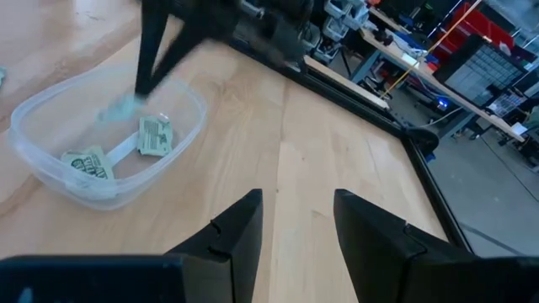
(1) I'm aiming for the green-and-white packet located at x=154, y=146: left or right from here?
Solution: From what I can see, left.
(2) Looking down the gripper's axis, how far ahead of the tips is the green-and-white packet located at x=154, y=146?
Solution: Looks like 14.7 centimetres.
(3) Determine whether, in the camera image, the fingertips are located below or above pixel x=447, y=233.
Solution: The fingertips appear above pixel x=447, y=233 in the camera image.
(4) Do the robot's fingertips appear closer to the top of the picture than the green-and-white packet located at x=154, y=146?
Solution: No.
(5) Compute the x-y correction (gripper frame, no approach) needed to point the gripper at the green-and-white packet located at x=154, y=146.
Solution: You'd move 12.0 centimetres to the left and 2.8 centimetres down.
